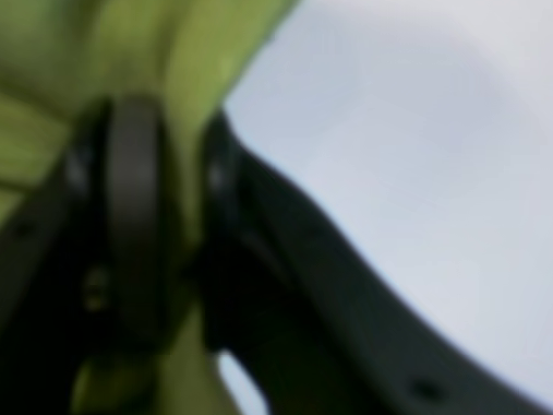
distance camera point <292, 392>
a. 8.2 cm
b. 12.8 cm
a.
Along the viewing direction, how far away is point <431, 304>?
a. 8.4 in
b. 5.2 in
a.
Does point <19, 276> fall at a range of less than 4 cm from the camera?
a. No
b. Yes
a.
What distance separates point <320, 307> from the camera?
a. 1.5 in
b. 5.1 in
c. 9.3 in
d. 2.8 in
d.
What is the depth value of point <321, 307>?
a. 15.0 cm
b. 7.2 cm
b.
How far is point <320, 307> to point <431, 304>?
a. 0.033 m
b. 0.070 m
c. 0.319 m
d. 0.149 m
d.
